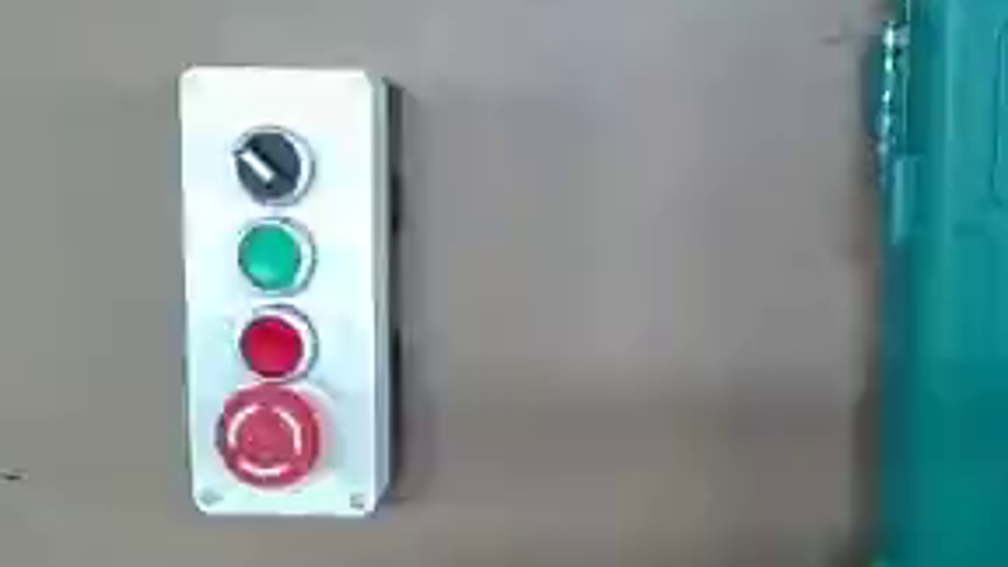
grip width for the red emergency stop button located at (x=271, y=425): 3.7cm
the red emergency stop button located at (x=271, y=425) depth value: 50.2cm
